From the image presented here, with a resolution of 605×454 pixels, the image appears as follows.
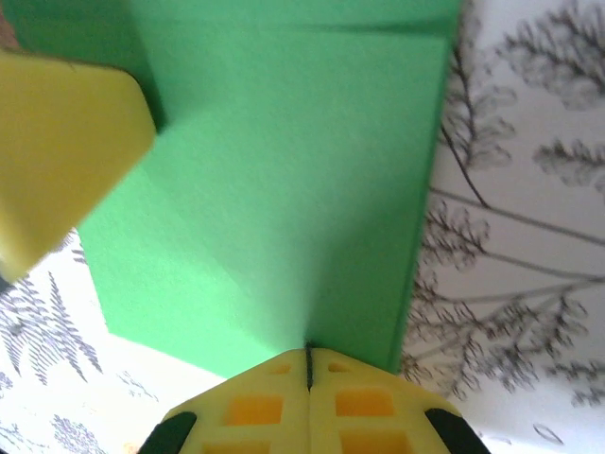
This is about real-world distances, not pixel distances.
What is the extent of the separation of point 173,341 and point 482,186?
100 mm

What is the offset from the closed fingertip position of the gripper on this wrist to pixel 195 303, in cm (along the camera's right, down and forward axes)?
(-3.2, -1.4, 0.9)

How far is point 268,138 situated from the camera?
0.228 ft

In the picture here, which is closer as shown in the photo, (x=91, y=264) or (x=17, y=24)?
(x=17, y=24)

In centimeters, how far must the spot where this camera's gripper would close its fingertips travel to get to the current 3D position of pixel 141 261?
5.5

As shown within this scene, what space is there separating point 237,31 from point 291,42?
0.011 m

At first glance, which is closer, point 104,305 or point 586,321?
point 586,321

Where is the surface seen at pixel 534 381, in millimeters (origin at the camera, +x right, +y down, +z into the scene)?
(44, 30, 70)

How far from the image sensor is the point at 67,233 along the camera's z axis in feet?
0.201

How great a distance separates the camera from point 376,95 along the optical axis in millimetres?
58

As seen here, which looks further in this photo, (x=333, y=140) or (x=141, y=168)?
(x=141, y=168)

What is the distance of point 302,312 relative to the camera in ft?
0.281

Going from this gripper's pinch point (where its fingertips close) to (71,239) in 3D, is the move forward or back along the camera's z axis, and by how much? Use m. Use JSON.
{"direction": "forward", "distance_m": 0.023}

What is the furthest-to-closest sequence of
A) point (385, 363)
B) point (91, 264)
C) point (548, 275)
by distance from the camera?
point (91, 264), point (385, 363), point (548, 275)

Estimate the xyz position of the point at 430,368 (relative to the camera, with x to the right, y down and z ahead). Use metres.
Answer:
(0.027, 0.031, 0.079)

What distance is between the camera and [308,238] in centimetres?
7.6

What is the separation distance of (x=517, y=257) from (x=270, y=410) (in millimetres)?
53

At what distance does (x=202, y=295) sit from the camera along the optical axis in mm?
99

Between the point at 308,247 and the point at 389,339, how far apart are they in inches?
1.04

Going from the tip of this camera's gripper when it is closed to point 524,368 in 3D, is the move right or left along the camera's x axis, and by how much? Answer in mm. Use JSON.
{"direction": "right", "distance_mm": 41}

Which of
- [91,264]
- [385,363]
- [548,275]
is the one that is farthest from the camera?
[91,264]

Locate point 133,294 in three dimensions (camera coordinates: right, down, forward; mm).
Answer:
(-53, 21, 114)

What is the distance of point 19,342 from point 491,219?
21.2cm

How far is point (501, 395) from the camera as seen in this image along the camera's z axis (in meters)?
0.075

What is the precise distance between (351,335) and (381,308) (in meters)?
0.011

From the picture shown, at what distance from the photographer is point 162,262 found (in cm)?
10.0

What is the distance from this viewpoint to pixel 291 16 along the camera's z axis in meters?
0.059
